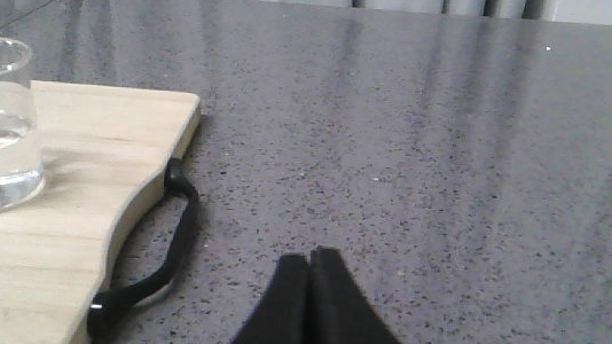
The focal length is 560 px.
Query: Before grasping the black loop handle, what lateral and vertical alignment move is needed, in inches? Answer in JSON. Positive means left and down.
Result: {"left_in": 2.8, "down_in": 2.1}
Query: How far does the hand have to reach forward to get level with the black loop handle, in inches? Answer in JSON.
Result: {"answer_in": 2.6}
